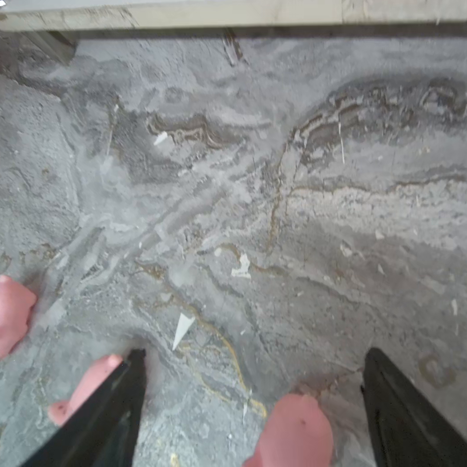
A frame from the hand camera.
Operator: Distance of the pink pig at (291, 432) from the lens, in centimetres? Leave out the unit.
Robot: 12.8
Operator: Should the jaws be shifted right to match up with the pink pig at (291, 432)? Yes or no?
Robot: Yes
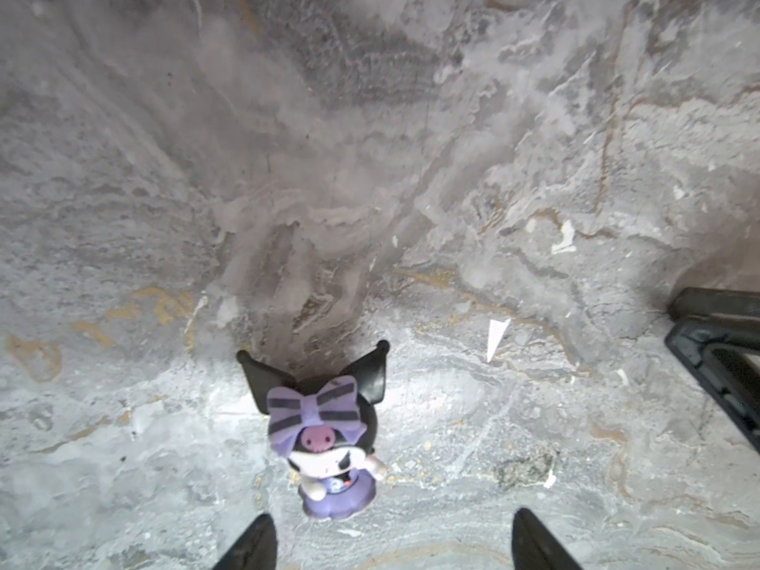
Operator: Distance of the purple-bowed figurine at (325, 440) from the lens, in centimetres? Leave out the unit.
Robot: 11.4
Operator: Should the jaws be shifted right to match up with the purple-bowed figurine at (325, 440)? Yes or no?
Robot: No
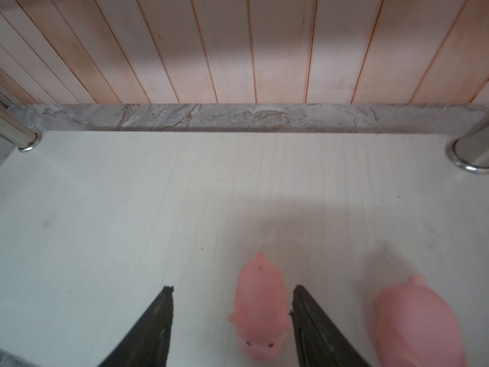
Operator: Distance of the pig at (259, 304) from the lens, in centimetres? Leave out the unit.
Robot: 11.1
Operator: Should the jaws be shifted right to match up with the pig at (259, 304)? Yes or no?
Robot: Yes
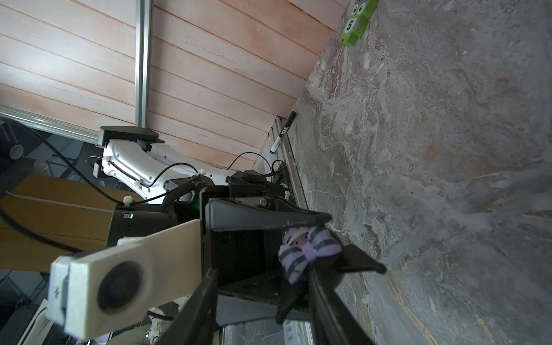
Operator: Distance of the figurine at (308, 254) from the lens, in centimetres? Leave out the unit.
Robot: 9.3
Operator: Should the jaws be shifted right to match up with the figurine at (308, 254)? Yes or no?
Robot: Yes
